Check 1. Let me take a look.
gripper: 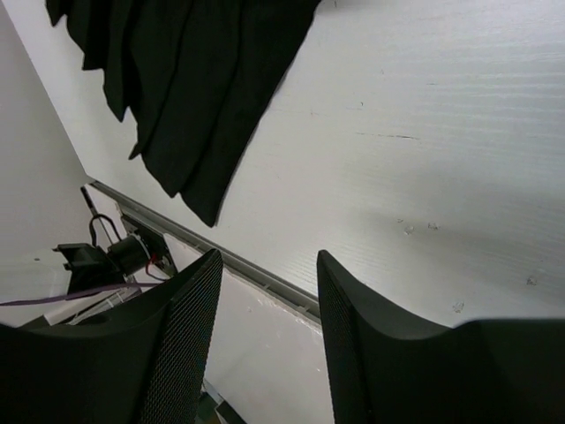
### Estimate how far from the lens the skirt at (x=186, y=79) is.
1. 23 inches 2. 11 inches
2. 11 inches

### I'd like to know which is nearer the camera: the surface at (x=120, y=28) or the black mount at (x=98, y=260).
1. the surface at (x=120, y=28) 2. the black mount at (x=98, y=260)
1. the surface at (x=120, y=28)

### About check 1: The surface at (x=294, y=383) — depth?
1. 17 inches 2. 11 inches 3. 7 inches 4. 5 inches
1. 17 inches

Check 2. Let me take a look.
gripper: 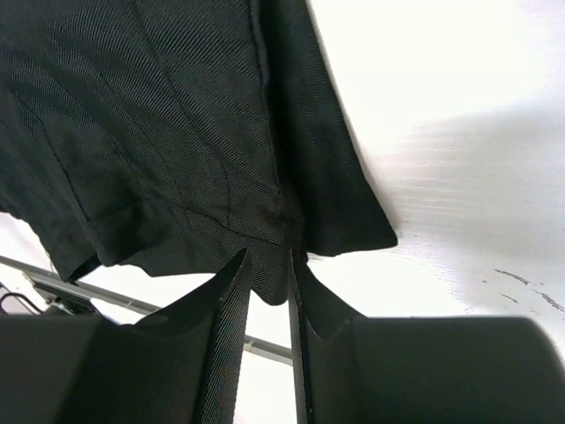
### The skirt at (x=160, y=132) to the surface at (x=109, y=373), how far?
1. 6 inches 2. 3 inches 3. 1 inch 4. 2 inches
1. 6 inches

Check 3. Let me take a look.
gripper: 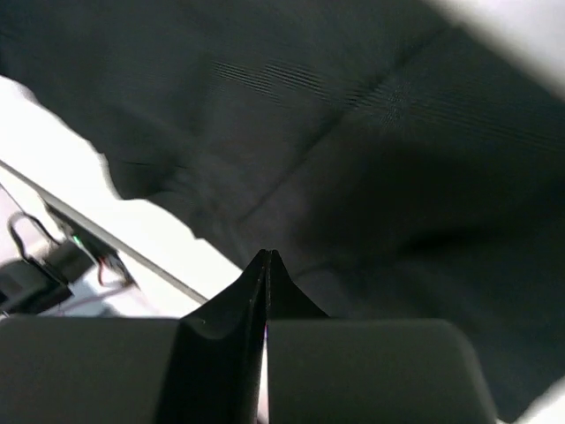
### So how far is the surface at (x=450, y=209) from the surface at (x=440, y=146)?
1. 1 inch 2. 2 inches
1. 1 inch

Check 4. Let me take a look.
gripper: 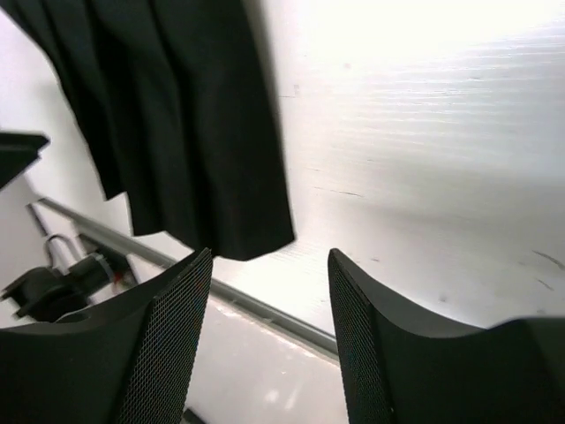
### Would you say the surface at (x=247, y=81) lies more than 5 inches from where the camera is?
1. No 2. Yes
2. Yes

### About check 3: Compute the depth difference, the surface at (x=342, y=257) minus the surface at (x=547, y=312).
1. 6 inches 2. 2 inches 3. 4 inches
2. 2 inches

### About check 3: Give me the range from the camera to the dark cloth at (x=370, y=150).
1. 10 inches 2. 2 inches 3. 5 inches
3. 5 inches

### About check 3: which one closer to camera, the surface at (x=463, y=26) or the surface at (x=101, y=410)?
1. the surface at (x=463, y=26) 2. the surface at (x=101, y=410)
2. the surface at (x=101, y=410)

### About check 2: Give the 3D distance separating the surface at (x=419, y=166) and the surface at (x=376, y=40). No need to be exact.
2 inches

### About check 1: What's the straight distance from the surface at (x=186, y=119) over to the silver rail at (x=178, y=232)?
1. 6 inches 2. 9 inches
2. 9 inches

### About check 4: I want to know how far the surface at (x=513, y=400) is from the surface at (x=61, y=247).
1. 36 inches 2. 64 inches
1. 36 inches

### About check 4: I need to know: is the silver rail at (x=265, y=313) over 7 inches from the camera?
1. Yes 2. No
1. Yes

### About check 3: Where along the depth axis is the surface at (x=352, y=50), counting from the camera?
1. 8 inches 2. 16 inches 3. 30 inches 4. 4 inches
4. 4 inches

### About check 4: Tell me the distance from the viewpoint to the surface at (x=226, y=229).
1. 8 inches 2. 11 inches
2. 11 inches

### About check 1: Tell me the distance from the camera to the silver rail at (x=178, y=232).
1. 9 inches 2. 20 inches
2. 20 inches

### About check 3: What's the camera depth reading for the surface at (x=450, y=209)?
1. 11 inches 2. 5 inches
2. 5 inches

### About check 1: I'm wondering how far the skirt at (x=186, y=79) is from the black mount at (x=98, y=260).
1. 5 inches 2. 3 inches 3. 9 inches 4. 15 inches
4. 15 inches

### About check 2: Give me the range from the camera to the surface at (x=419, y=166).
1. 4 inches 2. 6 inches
2. 6 inches

